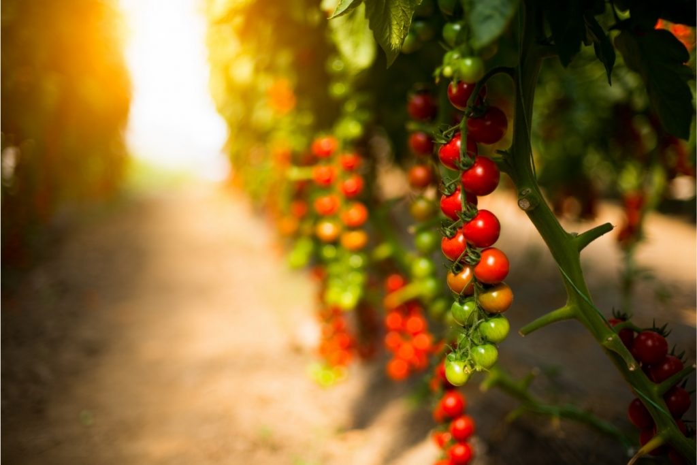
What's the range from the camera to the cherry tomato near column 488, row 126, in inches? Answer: roughly 18.4 in
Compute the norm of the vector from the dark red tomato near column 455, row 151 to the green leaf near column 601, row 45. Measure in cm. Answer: roughly 13.1 cm
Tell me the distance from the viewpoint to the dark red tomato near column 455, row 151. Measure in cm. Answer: roughly 45.9 cm
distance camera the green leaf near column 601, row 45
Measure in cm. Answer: roughly 47.2 cm
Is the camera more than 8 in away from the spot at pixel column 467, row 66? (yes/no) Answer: yes
